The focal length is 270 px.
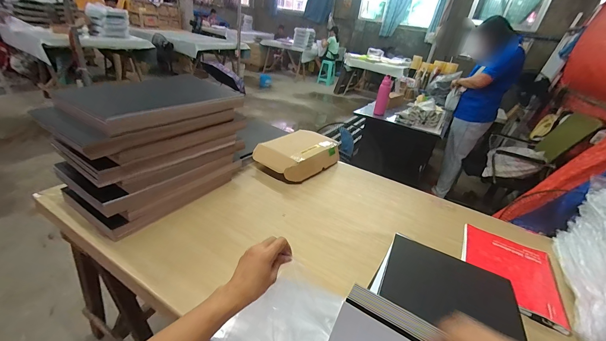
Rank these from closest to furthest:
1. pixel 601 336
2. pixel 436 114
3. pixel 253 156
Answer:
1. pixel 601 336
2. pixel 253 156
3. pixel 436 114

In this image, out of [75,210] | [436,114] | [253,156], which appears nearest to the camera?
[75,210]

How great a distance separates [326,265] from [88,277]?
3.528ft

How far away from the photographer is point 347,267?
2.243 feet

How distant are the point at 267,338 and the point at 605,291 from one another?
2.334ft

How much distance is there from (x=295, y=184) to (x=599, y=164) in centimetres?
140.8

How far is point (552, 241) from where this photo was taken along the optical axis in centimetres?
87.3

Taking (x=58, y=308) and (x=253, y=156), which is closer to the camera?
(x=253, y=156)

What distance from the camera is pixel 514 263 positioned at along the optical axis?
0.751 metres

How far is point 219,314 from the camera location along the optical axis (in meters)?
0.387

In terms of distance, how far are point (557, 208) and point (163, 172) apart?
6.522ft

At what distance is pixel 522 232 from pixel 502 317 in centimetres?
55.1

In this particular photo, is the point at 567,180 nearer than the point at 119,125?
No

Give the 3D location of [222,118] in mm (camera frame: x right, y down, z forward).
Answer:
(-245, -161, 813)

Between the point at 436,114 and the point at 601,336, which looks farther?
the point at 436,114

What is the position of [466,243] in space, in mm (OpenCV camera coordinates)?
(488, 219, 794)

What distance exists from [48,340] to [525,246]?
2.082 m

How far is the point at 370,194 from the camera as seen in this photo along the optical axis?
0.980 metres

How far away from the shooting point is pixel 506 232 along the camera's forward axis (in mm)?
901

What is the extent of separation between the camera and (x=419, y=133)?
2.463 metres

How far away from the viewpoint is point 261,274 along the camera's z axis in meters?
0.426

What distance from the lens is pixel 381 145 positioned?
2.621m

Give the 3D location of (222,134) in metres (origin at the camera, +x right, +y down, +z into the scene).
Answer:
(-0.250, -0.112, 0.826)
